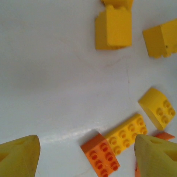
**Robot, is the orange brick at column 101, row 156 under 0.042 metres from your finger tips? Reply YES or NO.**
NO.

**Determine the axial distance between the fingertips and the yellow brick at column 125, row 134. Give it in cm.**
8 centimetres.

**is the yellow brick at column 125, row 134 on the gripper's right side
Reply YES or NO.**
YES.

